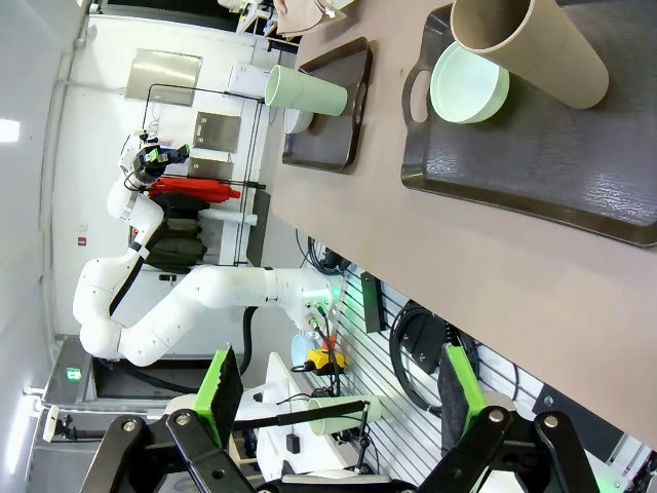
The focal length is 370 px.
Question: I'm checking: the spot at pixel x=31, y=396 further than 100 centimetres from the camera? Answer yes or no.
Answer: Yes

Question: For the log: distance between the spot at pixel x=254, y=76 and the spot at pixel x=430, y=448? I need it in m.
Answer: 4.107 metres

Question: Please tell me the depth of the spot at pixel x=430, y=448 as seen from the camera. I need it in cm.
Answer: 66.8 centimetres

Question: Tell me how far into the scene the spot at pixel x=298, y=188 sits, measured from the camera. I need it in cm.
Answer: 97.2 centimetres

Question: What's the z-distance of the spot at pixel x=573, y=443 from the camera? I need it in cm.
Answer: 7.8 centimetres

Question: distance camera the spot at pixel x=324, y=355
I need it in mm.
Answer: 967 millimetres

